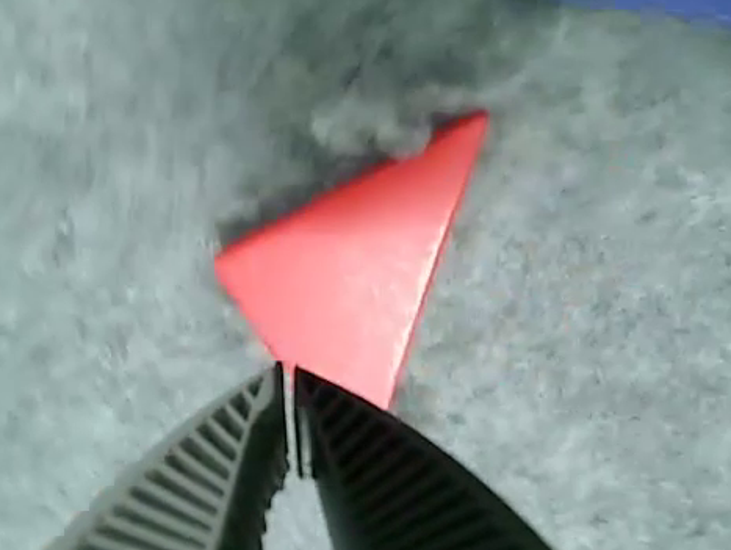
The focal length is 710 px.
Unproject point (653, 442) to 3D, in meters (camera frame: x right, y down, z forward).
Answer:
(0.073, 0.042, 0.179)

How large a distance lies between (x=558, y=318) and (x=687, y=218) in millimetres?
36

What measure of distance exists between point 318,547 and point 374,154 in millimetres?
116

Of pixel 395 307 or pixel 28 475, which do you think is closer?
pixel 395 307

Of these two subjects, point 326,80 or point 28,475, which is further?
point 28,475

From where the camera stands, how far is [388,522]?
91 millimetres

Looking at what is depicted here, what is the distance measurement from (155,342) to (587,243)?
10.8 cm

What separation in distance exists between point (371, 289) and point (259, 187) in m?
0.035

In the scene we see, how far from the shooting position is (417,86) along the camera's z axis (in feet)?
0.494

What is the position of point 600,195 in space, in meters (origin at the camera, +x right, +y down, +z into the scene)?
(0.052, -0.018, 0.156)

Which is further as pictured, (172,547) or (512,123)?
(512,123)

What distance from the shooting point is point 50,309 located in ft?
0.584

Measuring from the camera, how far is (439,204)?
0.515 ft

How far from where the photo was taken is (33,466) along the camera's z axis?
201 mm

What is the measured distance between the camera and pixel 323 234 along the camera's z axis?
0.529 feet

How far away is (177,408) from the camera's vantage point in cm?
18.7

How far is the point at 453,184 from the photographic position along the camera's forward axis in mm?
155
